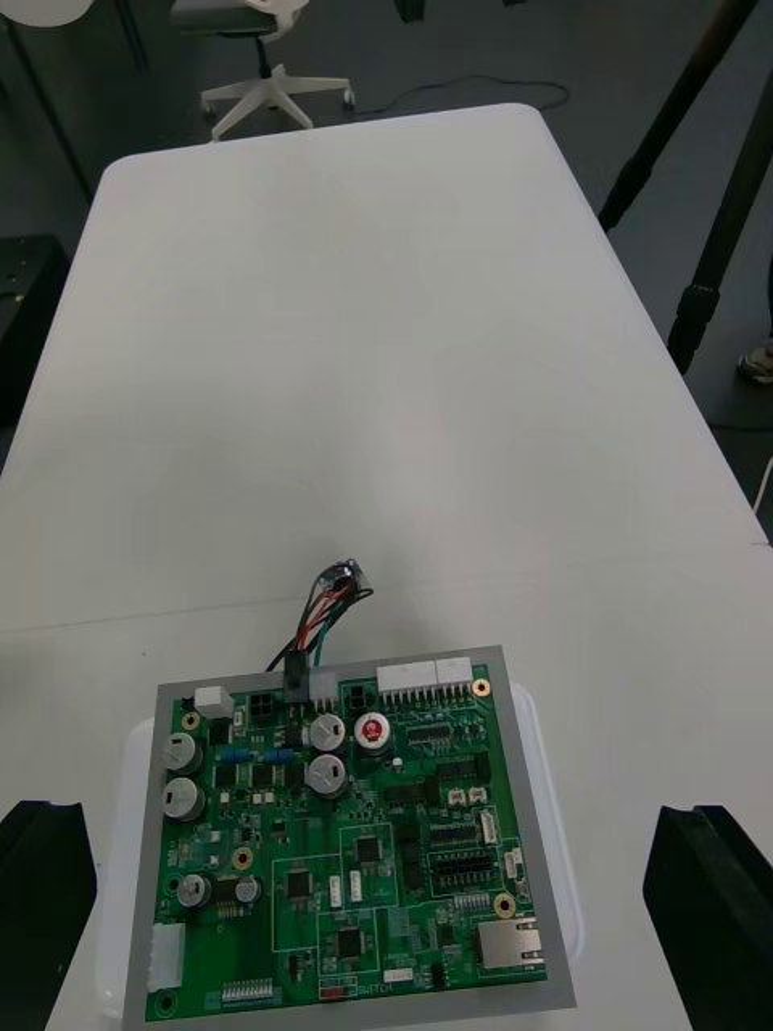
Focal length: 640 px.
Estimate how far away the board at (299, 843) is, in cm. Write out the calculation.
Real size ≈ 17.2 cm
Edges: (160, 859), (516, 820)
Size in the image = √((516 - 160)² + (859 - 820)²) = 358 px
Distance = focal length · real size / size in the image = 640 · 17.2 / 358 = 30.7 cm
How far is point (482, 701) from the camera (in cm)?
33.3
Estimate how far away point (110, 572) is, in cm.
59.1
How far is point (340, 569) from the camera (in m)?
0.43
